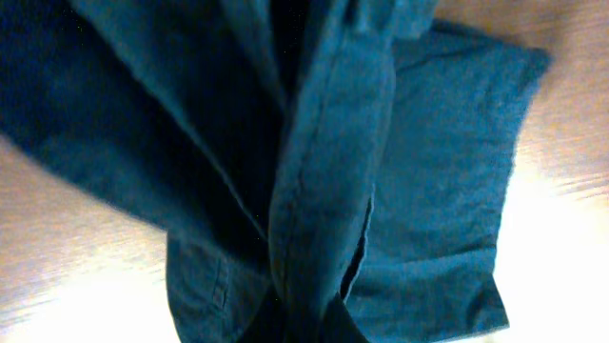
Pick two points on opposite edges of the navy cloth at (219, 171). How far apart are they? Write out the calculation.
Actual span ≈ 40.9 cm
Opposite edges: (50, 171), (510, 171)
Span in pixels = 510 − 50 = 460 px
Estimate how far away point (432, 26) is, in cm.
26.7
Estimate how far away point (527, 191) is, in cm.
31.3
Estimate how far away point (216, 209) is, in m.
0.251
